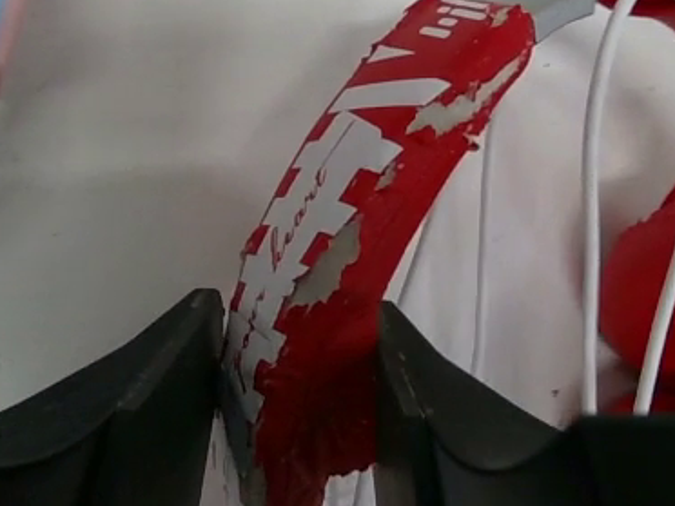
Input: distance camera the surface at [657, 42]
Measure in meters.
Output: 0.231 m.
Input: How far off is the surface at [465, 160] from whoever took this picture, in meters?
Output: 0.198 m.
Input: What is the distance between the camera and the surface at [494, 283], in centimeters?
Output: 20.5 cm.
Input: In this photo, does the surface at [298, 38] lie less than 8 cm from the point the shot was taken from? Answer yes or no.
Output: No.
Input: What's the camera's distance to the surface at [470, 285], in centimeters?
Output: 20.2 cm.
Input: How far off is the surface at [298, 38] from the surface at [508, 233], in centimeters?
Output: 8.3 cm.
